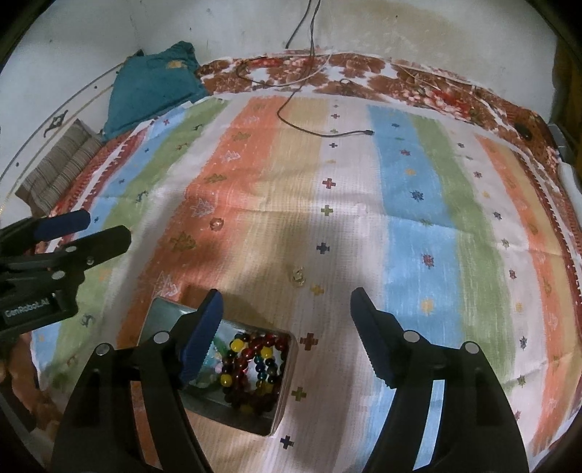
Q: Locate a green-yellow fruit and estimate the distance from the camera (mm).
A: I can't find the green-yellow fruit in this picture.
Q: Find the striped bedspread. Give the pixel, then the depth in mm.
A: (418, 182), 322 millimeters
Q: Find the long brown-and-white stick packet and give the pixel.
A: This photo doesn't show any long brown-and-white stick packet.
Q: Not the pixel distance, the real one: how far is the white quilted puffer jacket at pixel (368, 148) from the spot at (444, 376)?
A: This image doesn't seem to have a white quilted puffer jacket in it.
